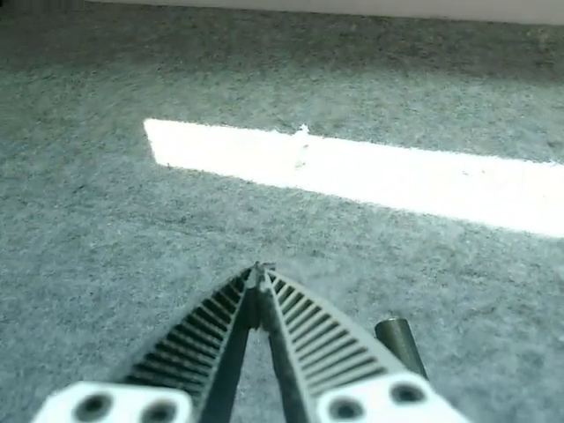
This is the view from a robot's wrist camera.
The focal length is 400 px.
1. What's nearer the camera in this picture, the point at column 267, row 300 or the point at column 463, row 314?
the point at column 267, row 300
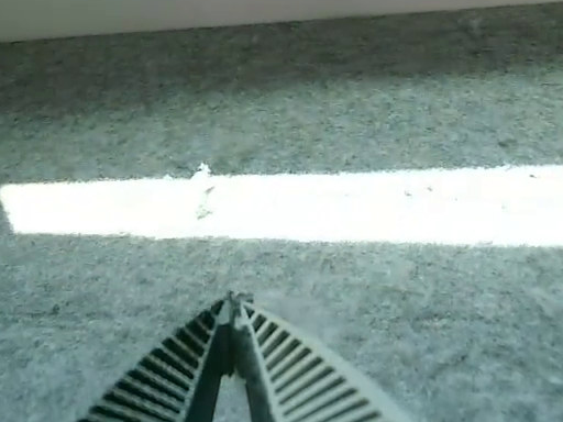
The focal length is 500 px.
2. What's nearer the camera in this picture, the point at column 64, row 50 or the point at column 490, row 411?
the point at column 490, row 411
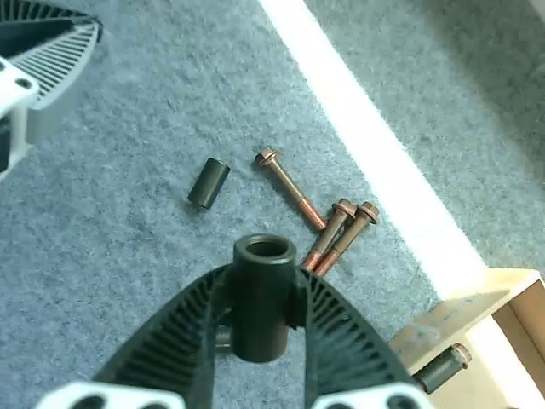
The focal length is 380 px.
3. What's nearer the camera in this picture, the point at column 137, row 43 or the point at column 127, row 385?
the point at column 127, row 385
